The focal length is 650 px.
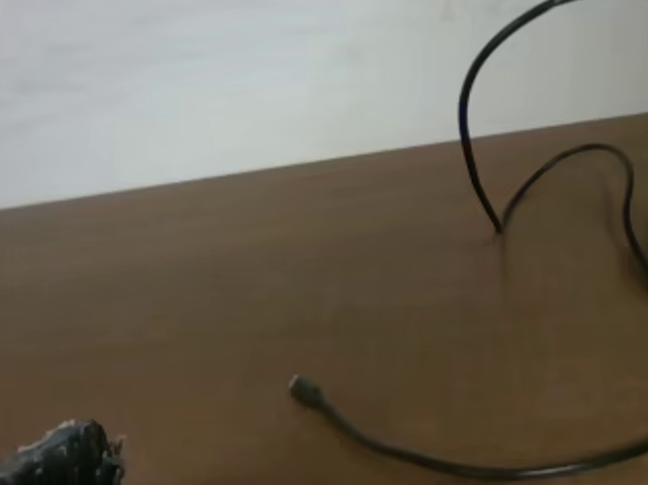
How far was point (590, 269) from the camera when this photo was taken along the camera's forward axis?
40.1 cm

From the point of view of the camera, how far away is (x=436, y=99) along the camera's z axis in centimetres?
60.6

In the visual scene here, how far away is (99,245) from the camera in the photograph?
0.608 m

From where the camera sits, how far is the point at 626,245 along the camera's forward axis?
1.351 ft

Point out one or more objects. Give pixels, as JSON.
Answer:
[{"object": "thin black charger cable", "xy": [598, 459]}]

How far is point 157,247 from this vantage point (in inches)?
22.73

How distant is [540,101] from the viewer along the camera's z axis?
59.1cm

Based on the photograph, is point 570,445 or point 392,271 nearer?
point 570,445

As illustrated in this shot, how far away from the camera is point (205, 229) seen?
586mm

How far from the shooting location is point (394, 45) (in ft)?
1.923

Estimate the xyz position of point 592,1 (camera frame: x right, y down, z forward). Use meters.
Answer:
(0.236, -0.214, 0.537)

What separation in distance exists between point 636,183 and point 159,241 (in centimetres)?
40.0

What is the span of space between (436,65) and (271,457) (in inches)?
15.46

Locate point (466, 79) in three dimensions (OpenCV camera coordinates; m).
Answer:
(0.122, -0.140, 0.541)

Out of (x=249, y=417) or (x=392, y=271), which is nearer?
(x=249, y=417)

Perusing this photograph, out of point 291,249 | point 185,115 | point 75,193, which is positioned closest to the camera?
point 291,249

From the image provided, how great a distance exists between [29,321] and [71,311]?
3.2cm

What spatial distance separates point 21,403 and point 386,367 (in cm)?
22.8
